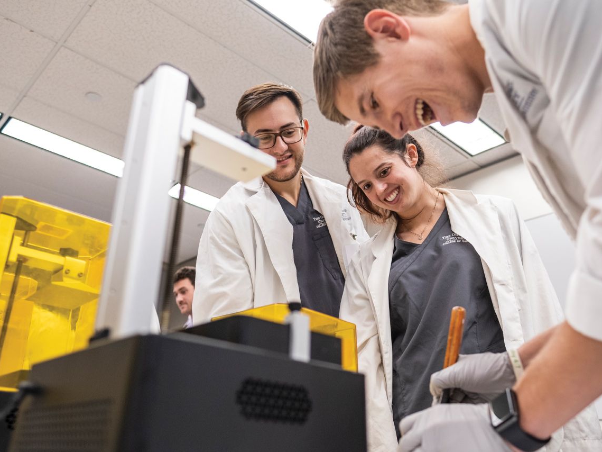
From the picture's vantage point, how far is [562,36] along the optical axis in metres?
0.55

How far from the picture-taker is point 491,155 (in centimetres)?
360

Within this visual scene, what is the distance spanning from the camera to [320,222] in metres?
1.75

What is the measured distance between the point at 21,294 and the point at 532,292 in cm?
125

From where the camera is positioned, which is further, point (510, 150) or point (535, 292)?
point (510, 150)

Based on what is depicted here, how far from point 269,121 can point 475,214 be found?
2.40 feet

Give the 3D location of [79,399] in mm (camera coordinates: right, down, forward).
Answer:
(-213, 167, 513)

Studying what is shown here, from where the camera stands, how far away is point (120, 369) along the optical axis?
0.47 metres

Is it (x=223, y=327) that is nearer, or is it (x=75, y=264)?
(x=223, y=327)

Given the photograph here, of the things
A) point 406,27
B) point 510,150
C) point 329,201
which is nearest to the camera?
point 406,27

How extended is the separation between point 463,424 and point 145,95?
1.89 feet

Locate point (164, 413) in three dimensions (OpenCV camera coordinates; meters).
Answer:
(-0.12, 0.16, 0.46)

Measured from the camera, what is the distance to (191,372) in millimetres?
486

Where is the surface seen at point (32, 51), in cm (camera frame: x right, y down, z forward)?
(-136, -88, 271)

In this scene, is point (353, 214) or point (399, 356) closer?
point (399, 356)

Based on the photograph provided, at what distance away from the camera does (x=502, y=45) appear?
2.19ft

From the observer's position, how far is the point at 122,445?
436 millimetres

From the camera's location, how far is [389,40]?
32.6 inches

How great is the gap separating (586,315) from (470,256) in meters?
0.89

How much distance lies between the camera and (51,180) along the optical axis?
3.97m

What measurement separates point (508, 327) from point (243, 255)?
80 centimetres

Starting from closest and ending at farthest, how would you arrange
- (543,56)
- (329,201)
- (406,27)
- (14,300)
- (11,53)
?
1. (543,56)
2. (406,27)
3. (14,300)
4. (329,201)
5. (11,53)

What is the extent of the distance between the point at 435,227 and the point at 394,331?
13.1 inches
